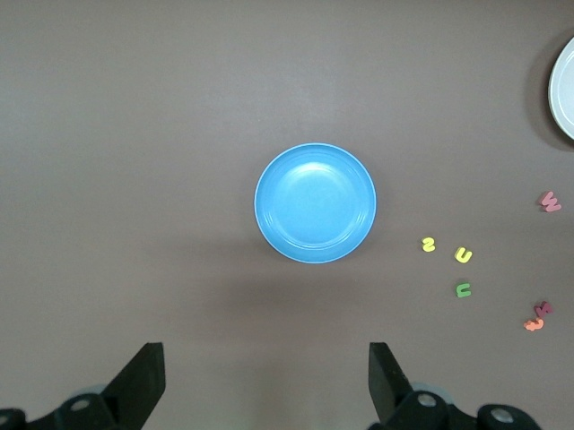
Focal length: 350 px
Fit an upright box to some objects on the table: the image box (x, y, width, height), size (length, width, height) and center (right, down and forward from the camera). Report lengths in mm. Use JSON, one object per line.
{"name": "blue plate", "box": [255, 143, 121, 120], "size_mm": [194, 193, 21], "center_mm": [46, -18, 580]}

